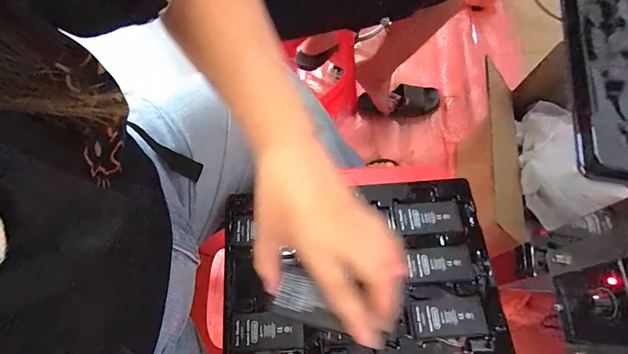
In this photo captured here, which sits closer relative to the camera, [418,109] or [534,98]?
[534,98]

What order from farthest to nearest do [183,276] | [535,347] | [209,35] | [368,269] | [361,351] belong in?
[535,347], [361,351], [183,276], [209,35], [368,269]

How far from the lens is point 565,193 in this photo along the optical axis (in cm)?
65.1

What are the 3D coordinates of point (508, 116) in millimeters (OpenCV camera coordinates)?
(431, -134, 764)

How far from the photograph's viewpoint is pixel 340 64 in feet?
3.488

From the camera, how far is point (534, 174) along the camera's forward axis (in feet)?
2.219

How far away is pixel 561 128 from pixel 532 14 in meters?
0.758

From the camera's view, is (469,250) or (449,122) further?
(449,122)

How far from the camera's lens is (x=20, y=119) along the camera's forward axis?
15.6 centimetres

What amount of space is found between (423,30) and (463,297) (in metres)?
0.623

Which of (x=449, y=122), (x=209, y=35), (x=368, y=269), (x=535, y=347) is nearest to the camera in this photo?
(x=368, y=269)

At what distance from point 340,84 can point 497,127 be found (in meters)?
0.504

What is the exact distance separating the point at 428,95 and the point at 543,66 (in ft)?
1.336

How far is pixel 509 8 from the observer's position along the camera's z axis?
1.234 metres

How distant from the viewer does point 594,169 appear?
8.23 inches

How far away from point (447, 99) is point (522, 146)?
0.382 metres

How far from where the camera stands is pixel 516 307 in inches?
30.81

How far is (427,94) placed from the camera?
112.9cm

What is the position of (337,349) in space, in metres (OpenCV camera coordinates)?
(0.028, 0.201, 0.403)

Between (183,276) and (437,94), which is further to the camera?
(437,94)

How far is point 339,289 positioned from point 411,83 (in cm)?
102.6

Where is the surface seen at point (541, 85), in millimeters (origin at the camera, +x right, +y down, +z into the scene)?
(507, -203, 770)

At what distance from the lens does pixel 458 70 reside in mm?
1132
